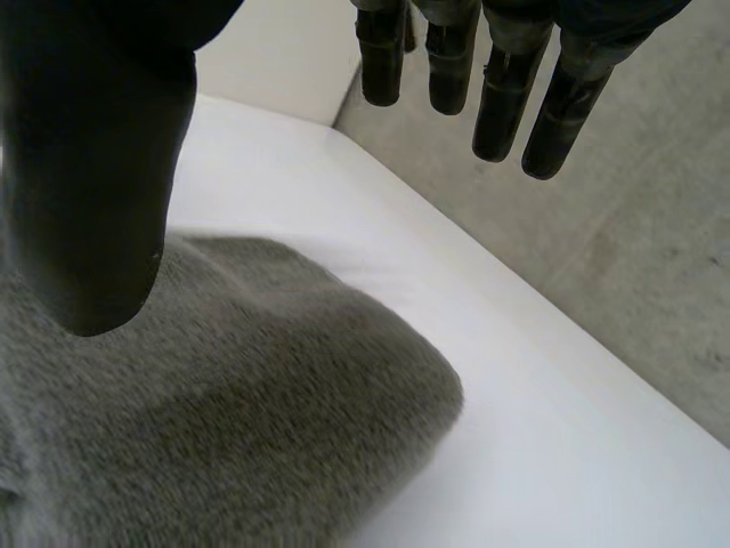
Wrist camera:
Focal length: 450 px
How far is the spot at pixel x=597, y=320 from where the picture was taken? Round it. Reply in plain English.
The depth is 63 cm.
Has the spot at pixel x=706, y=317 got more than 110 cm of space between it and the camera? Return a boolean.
False
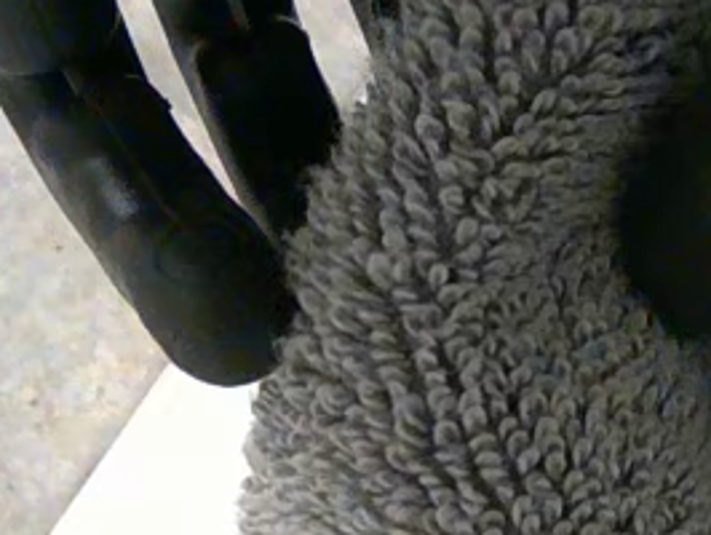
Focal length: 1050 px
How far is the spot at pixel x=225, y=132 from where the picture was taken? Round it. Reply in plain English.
The depth is 15 cm.
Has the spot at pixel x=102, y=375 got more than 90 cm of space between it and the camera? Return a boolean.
False
